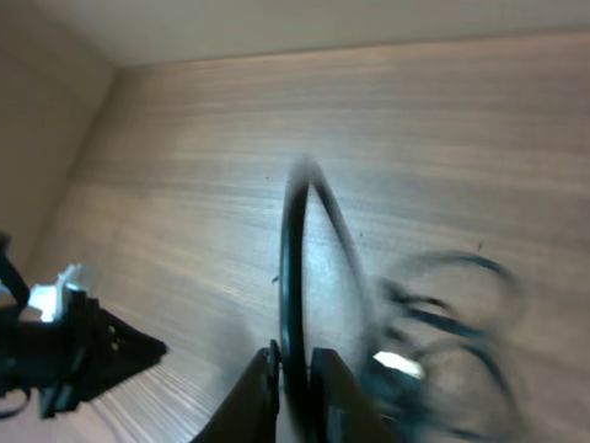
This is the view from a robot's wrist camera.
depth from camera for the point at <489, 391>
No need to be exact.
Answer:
It's 346 mm away.
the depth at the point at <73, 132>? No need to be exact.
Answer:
Somewhere near 860 mm.
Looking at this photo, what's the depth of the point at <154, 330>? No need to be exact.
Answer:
I'd say 581 mm.
